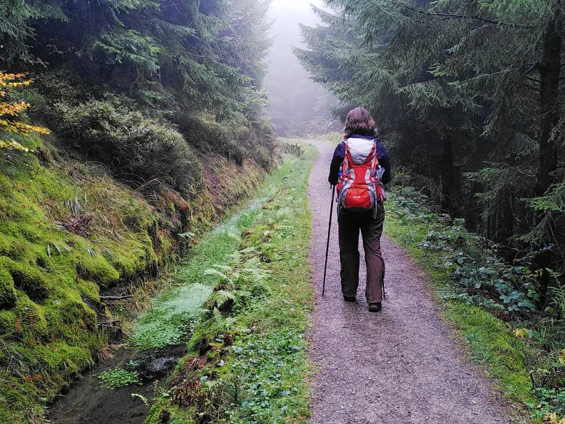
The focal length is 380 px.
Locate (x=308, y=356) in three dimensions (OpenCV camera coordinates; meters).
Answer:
(0.28, 1.55, 4.07)

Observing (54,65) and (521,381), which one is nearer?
(521,381)

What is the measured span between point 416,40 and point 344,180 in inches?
151

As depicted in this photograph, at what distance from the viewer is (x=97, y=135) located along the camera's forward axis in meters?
8.10

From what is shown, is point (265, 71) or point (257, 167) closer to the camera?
point (257, 167)

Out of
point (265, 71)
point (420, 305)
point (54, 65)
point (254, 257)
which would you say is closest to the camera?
point (420, 305)

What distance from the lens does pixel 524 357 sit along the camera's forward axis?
12.4 ft

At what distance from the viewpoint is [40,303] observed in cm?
484

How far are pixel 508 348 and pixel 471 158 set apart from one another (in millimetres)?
8502

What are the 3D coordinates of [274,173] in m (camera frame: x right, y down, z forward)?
(-0.42, -2.00, 19.93)

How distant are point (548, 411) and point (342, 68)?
15.2 metres

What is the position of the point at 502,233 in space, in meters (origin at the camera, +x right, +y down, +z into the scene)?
(6.57, 0.63, 11.05)

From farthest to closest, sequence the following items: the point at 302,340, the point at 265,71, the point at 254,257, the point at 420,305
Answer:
the point at 265,71, the point at 254,257, the point at 420,305, the point at 302,340

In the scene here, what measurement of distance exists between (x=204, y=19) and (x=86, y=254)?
933cm

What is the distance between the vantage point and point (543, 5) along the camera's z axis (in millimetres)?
4666

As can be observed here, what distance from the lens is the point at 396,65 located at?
9.31 m

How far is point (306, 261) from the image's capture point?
23.0 feet

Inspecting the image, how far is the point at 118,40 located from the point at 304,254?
6431 mm

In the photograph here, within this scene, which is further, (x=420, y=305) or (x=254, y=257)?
(x=254, y=257)

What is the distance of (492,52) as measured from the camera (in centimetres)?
628

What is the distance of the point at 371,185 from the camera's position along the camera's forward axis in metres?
4.59

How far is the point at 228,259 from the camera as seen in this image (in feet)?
25.6

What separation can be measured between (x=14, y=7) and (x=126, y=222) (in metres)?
3.90
